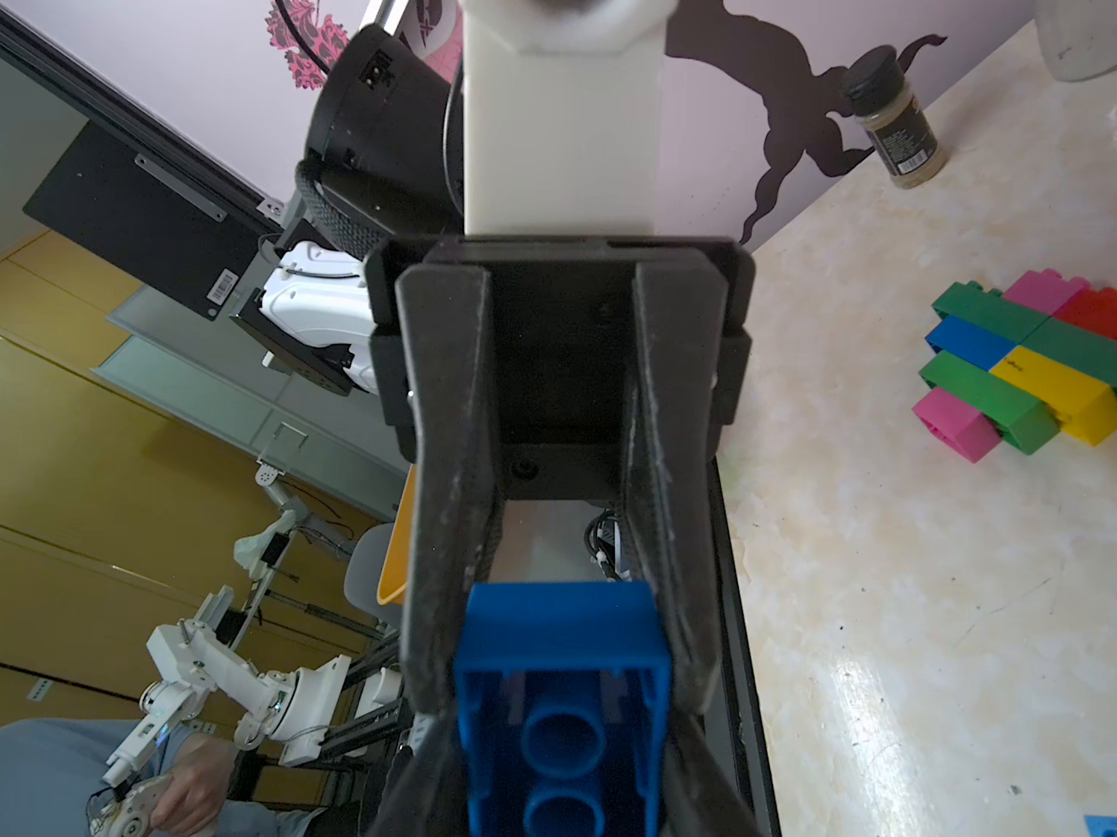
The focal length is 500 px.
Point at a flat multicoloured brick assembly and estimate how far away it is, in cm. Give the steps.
Pixel: (1052, 365)
Edges: (1040, 272), (1063, 431)
Size in the image = sqrt((1063 - 1040)^2 + (431 - 272)^2) = 161 px
Real size ≈ 9.1 cm
Distance = focal length * real size / size in the image = 500 * 9.1 / 161 = 28.3 cm
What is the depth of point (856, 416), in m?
0.384
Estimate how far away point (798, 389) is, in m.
0.444
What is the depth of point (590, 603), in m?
0.091
